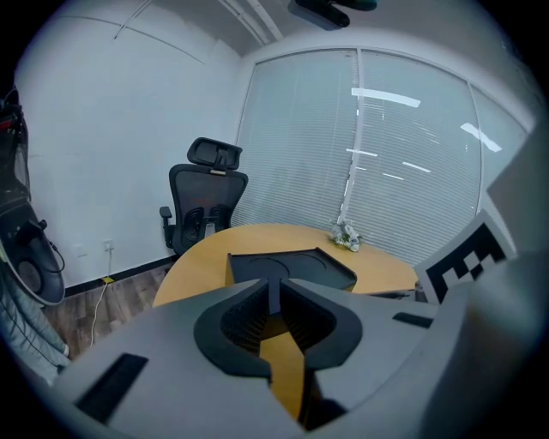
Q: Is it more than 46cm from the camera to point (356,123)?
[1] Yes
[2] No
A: 1
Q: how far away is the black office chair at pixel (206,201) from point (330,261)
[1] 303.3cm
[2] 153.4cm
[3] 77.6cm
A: 3
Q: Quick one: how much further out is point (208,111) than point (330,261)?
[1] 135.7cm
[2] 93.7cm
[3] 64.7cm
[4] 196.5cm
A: 3
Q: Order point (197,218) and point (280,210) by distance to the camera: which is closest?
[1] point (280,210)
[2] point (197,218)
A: 2
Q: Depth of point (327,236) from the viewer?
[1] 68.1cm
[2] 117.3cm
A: 1
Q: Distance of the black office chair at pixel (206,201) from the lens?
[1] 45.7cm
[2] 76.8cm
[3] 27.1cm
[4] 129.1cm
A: 2
